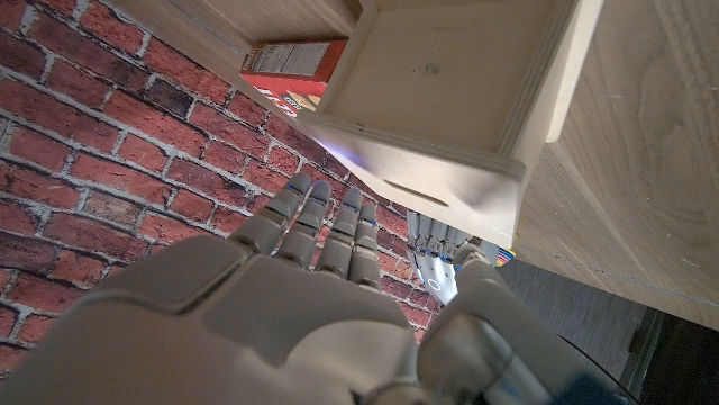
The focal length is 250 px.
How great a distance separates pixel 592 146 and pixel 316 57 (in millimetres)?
281

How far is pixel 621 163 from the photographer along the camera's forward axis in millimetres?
230

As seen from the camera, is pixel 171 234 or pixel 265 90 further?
pixel 171 234

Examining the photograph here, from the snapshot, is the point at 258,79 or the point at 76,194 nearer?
the point at 258,79

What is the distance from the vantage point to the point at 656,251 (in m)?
0.359

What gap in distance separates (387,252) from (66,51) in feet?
3.216

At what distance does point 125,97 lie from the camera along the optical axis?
1.917 feet

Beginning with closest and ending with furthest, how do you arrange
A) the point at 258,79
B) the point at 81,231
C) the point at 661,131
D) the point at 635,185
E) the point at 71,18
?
1. the point at 661,131
2. the point at 635,185
3. the point at 258,79
4. the point at 71,18
5. the point at 81,231

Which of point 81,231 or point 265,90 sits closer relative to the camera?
point 265,90

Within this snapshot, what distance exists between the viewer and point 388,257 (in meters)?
1.010

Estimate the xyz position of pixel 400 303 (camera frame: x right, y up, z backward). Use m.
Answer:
(0.161, -0.369, -1.094)

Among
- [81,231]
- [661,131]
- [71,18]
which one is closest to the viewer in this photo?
[661,131]

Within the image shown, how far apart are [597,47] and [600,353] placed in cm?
252.9

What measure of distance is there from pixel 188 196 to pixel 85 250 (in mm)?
245

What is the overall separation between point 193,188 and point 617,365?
2698 mm

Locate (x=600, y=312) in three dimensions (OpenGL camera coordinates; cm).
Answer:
(179.8, -70.6, -190.5)

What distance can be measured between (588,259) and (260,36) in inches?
28.54

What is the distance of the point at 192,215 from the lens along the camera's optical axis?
68.9 cm

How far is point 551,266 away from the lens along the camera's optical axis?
2.577 feet

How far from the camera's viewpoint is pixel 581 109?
198mm

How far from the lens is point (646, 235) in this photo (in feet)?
1.093

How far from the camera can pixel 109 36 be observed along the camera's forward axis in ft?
1.830

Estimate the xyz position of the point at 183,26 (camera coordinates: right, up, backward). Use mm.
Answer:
(-324, 308, -453)
